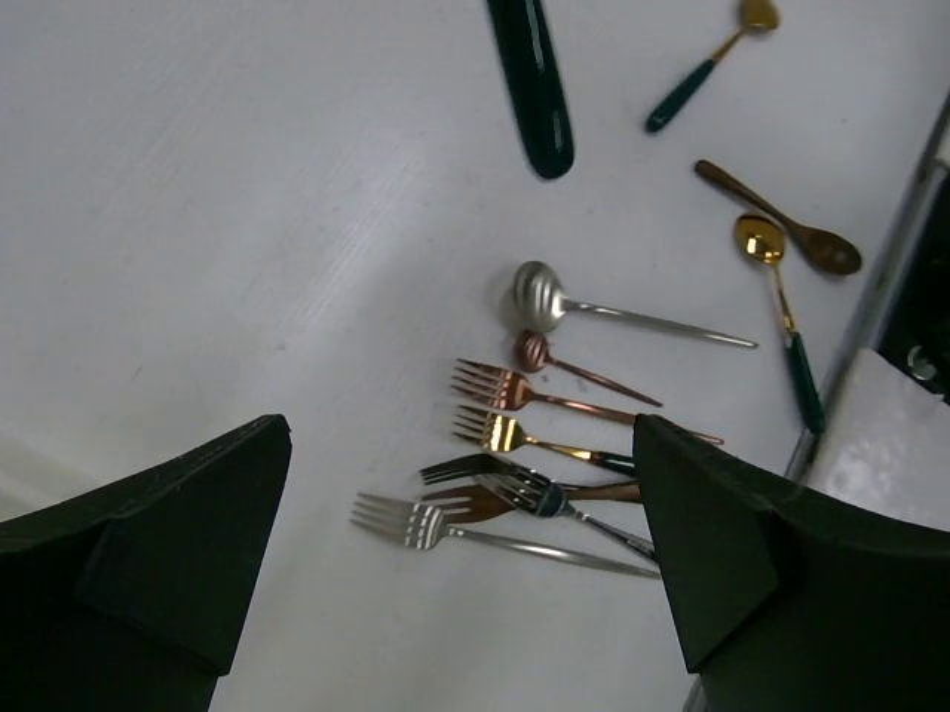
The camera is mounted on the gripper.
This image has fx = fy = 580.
### How far left or right should I steer the arm to line up with the gold green-handled spoon at pixel (760, 238)? Roughly is fine.
0.23 meters right

### Determine if the end effector, advanced 0.4 meters along its pointing direction, would still be short of the gold green-handled spoon at pixel (760, 238). (Y/N)
N

